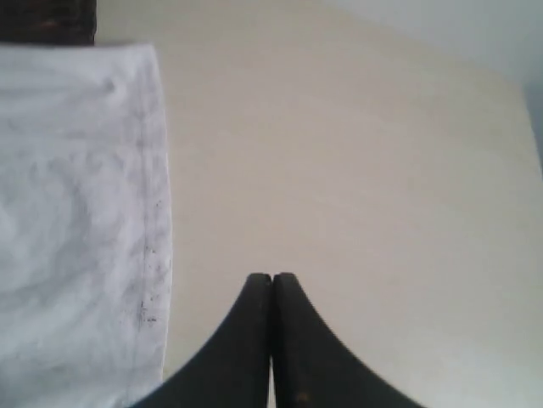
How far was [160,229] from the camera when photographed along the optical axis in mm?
332

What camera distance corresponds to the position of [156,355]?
29.5 cm

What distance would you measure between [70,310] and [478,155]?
464 millimetres

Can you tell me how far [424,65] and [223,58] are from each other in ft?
0.903

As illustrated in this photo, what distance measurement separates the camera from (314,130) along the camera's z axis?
1.428 feet

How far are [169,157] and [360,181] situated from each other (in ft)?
0.632

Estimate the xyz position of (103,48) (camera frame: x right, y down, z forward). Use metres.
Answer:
(-0.150, -0.121, 0.381)

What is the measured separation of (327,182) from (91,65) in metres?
0.240

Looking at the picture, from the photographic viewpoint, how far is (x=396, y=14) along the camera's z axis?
51.5cm

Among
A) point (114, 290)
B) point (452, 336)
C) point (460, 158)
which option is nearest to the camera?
point (114, 290)

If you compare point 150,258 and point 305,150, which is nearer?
point 150,258

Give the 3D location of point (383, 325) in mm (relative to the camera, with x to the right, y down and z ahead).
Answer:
(101, 126, 372)

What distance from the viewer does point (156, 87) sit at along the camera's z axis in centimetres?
38.6

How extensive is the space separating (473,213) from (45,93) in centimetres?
44.0

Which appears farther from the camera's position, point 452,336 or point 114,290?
point 452,336

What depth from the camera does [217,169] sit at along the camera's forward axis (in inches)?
14.72

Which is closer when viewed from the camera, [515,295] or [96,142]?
[96,142]

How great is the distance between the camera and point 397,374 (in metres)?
0.361

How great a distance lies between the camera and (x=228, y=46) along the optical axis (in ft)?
1.450

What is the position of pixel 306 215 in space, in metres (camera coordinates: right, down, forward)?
(0.034, 0.030, 0.389)

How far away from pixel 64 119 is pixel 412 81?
40.0 centimetres

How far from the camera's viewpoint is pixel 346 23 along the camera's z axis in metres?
0.527

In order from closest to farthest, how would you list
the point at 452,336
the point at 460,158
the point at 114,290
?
1. the point at 114,290
2. the point at 452,336
3. the point at 460,158
